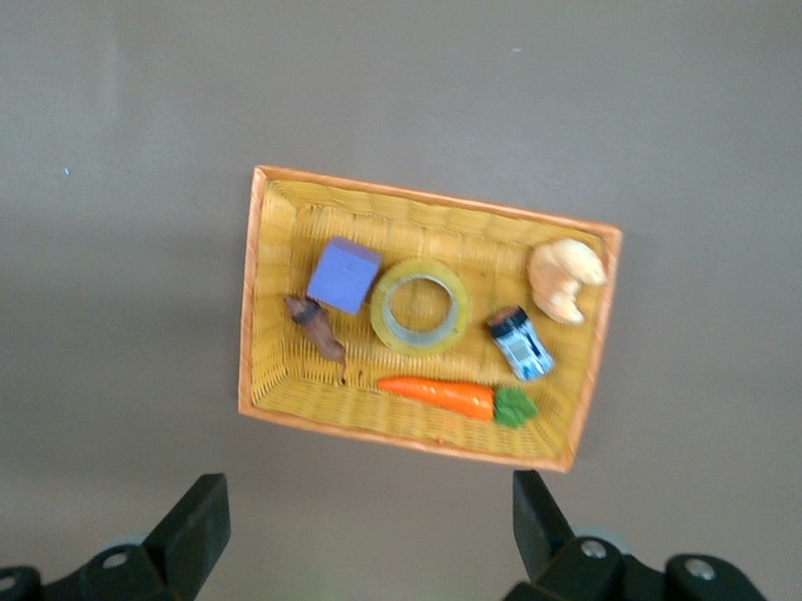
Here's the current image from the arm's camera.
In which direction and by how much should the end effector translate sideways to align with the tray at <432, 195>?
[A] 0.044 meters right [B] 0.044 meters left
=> A
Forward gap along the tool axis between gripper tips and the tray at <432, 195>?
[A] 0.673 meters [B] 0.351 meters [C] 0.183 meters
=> B
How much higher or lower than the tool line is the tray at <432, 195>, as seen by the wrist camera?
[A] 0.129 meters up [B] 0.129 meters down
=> A
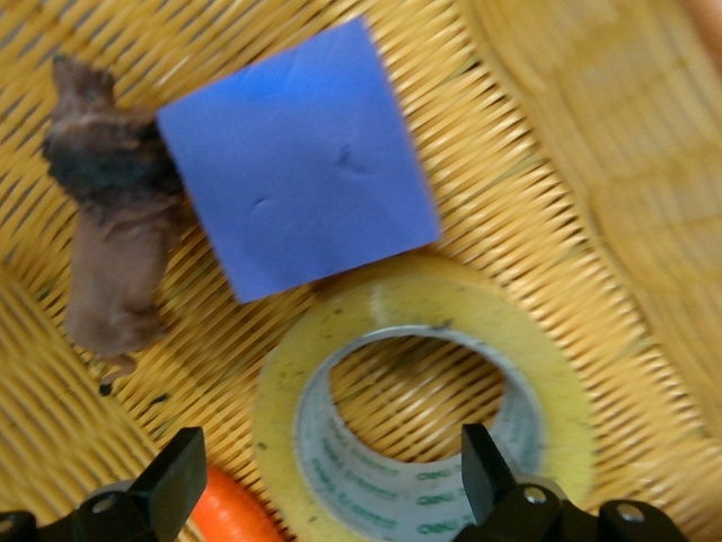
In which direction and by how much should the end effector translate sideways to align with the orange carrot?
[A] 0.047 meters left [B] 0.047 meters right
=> A
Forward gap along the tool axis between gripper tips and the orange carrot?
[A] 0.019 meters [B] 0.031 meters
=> A
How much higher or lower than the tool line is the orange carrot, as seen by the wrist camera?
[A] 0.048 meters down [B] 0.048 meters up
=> A
